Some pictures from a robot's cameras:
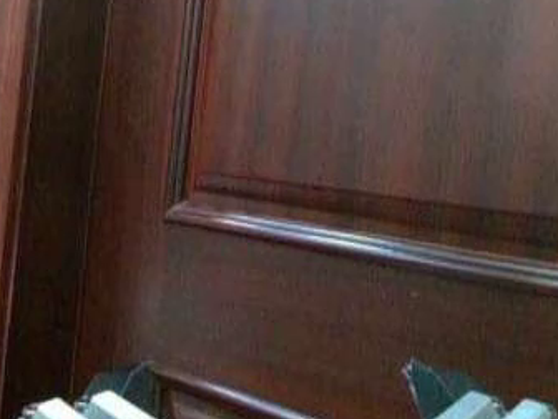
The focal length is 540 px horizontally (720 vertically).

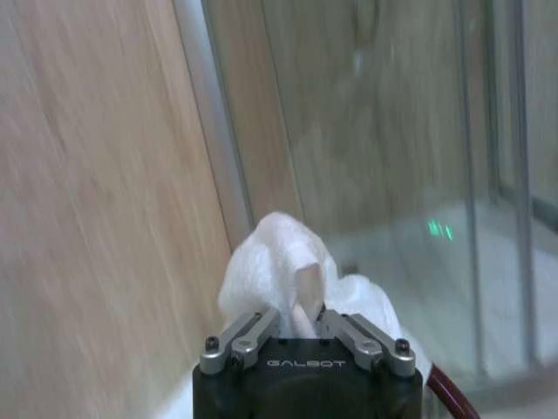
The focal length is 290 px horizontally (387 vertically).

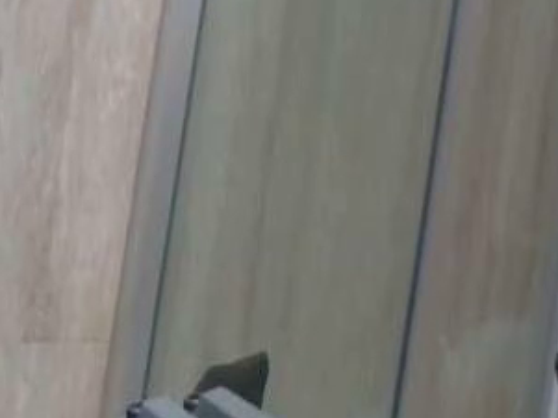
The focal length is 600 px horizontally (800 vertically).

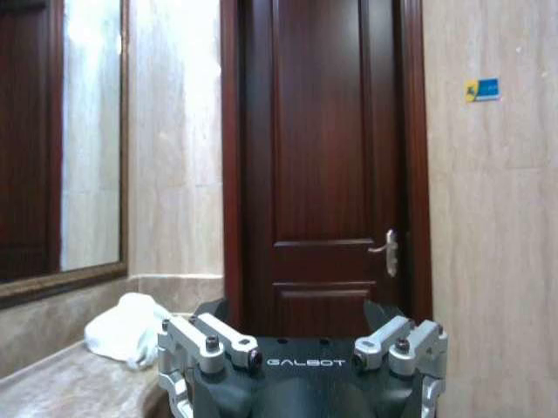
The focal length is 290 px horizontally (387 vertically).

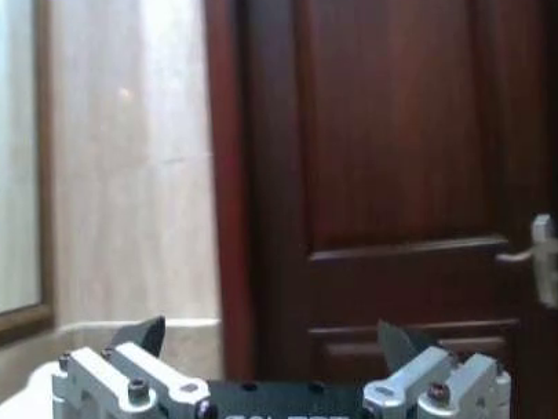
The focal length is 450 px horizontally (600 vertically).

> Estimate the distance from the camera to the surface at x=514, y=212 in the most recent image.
Somewhere near 99.5cm.
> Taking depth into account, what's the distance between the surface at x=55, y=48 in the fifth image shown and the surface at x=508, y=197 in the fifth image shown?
It's about 112.4cm.
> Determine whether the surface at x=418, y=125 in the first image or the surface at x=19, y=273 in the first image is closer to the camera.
I'd say the surface at x=418, y=125 in the first image.
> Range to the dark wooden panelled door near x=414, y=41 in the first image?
The depth is 49.6cm.
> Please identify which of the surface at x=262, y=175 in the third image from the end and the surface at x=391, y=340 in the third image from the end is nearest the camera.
It looks like the surface at x=391, y=340 in the third image from the end is nearer.
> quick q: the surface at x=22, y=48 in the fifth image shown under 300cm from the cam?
Yes.
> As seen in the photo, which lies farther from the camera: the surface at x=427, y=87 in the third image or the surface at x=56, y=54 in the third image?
It would be the surface at x=56, y=54 in the third image.
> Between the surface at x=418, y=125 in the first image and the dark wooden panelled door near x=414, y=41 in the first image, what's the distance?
Around 5.9cm.
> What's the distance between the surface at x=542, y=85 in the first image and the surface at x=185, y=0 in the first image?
roughly 37.7cm
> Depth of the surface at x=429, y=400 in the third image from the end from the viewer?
The camera is 39.8cm from the surface at x=429, y=400 in the third image from the end.
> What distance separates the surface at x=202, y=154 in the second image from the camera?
I'd say 42.3cm.
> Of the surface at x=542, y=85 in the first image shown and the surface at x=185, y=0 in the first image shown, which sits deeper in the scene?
That would be the surface at x=185, y=0 in the first image shown.
